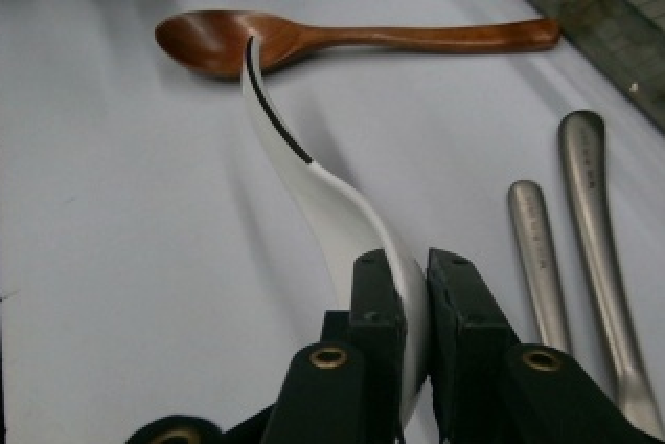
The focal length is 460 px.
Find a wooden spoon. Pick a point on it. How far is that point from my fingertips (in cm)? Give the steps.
Where the fingertips would meet: at (399, 278), depth ≈ 11.2 cm
Wooden spoon: at (201, 36), depth ≈ 20.9 cm
Ahead = object depth - fingertip depth = 20.9 - 11.2 = 9.7 cm
Right of the fingertips ≈ -8.4 cm
Down from the fingertips ≈ -10.6 cm
Total distance = sqrt(ahead^2 + right^2 + down^2) = sqrt(9.7^2 + (-8.4)^2 + (-10.6)^2) = 16.6 cm
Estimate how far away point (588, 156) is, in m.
0.170
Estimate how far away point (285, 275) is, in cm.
16.5
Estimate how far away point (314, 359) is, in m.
0.067
